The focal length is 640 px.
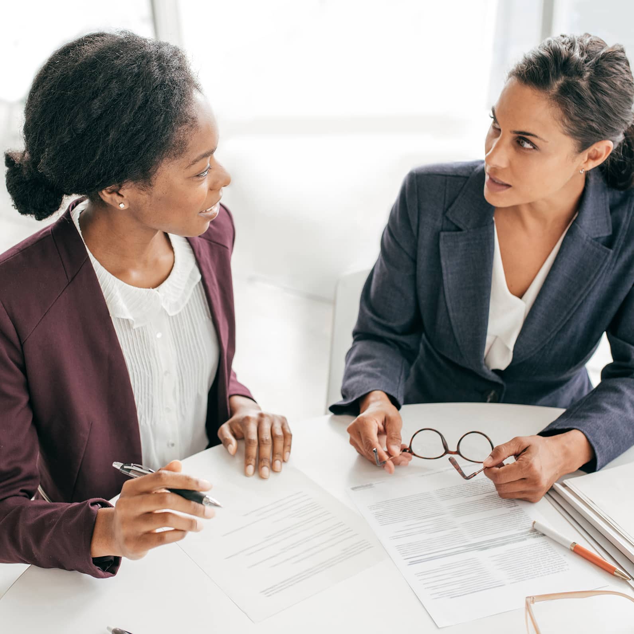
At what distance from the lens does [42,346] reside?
101cm

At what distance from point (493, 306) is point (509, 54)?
1.46 meters

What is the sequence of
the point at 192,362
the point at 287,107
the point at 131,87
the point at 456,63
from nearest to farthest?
the point at 131,87 < the point at 192,362 < the point at 456,63 < the point at 287,107

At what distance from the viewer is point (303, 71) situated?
3.09 m

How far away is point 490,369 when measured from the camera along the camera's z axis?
58.2 inches

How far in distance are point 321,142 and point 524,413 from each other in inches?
83.4

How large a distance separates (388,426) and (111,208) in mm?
622

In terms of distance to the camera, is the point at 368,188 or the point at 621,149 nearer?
the point at 621,149

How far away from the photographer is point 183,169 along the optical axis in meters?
1.07

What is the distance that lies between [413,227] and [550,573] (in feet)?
2.66

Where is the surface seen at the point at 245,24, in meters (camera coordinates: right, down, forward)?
(-0.36, -1.47, 3.21)

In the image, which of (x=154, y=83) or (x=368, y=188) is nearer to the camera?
(x=154, y=83)

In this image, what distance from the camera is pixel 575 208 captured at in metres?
1.40

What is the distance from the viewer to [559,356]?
55.7 inches

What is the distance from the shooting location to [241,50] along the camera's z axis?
3273mm

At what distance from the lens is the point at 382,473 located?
105cm

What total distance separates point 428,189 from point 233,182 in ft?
6.64

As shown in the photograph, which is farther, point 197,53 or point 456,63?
point 197,53

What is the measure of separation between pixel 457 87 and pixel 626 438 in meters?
1.88

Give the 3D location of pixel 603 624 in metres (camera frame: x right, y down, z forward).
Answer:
(0.34, 0.37, 0.76)

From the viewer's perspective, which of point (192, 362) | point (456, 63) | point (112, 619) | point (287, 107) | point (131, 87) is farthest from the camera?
point (287, 107)

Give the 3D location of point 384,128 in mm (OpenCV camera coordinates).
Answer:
(314, -871, 2951)

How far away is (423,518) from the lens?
3.09 ft
